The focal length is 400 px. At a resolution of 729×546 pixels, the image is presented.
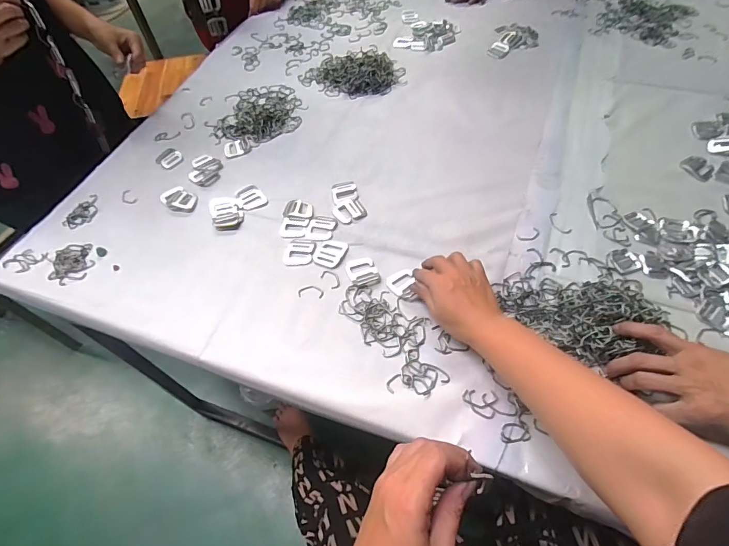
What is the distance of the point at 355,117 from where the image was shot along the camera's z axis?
30.40 inches

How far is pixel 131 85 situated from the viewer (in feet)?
4.091

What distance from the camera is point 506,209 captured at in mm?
608

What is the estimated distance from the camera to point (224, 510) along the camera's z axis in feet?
3.638

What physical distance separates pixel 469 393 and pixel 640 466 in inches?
7.35

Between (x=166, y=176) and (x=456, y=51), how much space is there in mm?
668

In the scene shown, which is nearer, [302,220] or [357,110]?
[302,220]

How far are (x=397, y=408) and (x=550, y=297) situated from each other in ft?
0.801

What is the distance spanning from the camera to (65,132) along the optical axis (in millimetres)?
796

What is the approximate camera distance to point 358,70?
826mm

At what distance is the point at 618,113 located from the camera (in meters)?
0.728

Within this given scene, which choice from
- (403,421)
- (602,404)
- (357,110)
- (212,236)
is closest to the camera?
(602,404)

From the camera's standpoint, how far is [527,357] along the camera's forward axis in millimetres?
384

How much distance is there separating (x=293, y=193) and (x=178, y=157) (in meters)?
0.259

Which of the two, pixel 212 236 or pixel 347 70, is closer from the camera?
pixel 212 236

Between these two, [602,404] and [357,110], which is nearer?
[602,404]

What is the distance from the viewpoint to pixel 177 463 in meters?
1.268

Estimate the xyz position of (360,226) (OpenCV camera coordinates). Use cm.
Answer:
(-0.6, -7.2, 61.0)

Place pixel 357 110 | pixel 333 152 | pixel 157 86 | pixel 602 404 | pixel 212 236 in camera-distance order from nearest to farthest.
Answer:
pixel 602 404, pixel 212 236, pixel 333 152, pixel 357 110, pixel 157 86

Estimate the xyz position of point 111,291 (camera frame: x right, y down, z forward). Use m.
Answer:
(-0.368, 0.027, 0.579)

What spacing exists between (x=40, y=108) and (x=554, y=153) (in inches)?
37.52

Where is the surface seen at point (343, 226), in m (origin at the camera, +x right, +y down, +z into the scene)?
(-0.033, -0.071, 0.610)

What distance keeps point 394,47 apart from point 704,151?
643 millimetres
